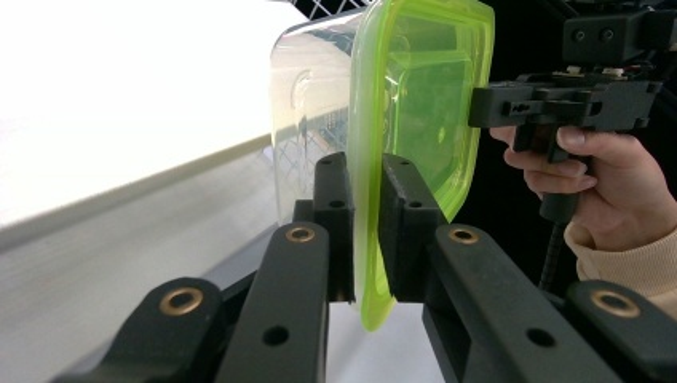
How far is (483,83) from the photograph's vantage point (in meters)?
0.217

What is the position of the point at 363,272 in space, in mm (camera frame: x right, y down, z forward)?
(8, 27, 118)

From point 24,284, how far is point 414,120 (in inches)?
12.13

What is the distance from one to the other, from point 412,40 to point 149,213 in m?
0.302

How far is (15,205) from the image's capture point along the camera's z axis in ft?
0.942

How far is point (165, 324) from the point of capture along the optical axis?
0.174 feet

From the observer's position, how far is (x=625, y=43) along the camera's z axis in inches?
8.89

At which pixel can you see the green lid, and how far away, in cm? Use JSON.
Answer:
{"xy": [423, 102], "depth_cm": 19.8}

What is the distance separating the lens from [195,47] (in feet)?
1.770

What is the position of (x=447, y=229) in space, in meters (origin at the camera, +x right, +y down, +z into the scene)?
(0.025, 0.009, 0.081)

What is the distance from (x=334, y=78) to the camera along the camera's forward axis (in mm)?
143

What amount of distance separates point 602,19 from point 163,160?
1.373ft

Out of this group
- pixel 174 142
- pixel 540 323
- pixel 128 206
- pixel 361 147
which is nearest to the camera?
pixel 540 323

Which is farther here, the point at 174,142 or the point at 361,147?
the point at 174,142

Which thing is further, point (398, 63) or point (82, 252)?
point (82, 252)

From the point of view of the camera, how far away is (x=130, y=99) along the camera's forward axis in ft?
1.363

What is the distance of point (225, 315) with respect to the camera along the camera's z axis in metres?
0.061

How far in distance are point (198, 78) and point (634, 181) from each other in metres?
0.512
